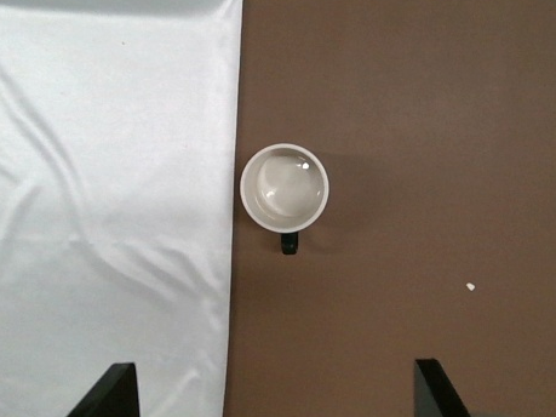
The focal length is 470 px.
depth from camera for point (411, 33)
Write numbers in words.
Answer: five hundred forty-four millimetres
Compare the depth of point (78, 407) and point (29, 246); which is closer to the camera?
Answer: point (78, 407)
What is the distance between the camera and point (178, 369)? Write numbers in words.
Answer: six hundred twenty-three millimetres
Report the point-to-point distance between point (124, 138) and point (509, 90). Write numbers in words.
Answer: four hundred seventy-six millimetres
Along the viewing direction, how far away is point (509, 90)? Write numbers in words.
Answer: five hundred thirty-seven millimetres
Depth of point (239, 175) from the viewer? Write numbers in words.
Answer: five hundred eighty-nine millimetres
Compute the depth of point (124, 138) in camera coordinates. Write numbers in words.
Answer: six hundred millimetres
